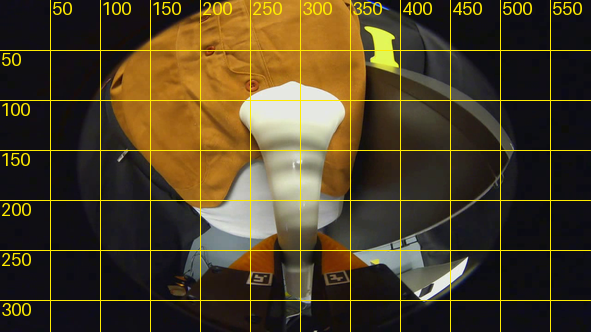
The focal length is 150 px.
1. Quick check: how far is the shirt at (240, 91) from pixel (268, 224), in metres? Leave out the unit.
0.280
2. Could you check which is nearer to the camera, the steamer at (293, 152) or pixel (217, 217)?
steamer at (293, 152)
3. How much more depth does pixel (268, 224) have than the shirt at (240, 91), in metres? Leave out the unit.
0.161
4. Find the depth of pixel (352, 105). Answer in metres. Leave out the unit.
0.152
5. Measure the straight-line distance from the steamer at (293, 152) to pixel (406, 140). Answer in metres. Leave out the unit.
0.094
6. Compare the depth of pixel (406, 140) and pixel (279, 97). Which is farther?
pixel (279, 97)
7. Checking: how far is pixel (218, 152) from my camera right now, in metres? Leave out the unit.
0.190
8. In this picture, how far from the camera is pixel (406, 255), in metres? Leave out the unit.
0.823
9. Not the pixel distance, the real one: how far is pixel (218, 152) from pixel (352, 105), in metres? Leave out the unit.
0.189
